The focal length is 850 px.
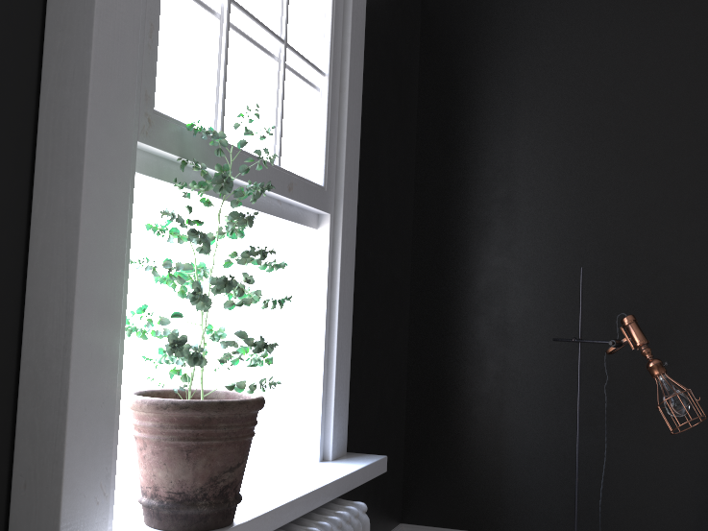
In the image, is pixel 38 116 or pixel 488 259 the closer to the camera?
pixel 38 116

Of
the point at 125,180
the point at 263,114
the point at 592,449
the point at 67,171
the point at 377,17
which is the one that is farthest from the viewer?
the point at 592,449

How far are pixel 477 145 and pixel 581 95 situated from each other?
65 cm

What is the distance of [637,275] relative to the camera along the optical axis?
458 centimetres

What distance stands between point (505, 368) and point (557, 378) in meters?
0.29

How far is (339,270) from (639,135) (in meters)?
2.13

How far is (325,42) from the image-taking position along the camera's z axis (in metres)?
3.42

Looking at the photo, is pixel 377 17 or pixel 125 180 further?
pixel 377 17

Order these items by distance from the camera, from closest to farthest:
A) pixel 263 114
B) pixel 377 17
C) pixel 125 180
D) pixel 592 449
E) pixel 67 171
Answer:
pixel 67 171 → pixel 125 180 → pixel 263 114 → pixel 377 17 → pixel 592 449

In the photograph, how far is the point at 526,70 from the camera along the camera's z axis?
16.0 feet

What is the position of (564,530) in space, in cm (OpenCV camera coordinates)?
(115, 144, 461)

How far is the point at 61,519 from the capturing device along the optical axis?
1873mm

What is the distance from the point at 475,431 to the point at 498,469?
240 mm

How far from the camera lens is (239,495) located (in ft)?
7.66

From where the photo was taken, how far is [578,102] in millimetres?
4760

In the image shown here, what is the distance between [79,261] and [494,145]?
11.1ft

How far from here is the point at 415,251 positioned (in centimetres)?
501

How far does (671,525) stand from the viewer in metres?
4.43

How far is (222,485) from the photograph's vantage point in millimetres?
2243

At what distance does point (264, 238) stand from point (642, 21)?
8.42 ft

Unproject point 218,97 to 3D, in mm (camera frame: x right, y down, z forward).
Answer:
(-411, -511, 2603)

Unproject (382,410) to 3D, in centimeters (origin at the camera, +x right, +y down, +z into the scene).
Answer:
(15, 77, 453)

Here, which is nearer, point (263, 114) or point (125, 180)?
point (125, 180)
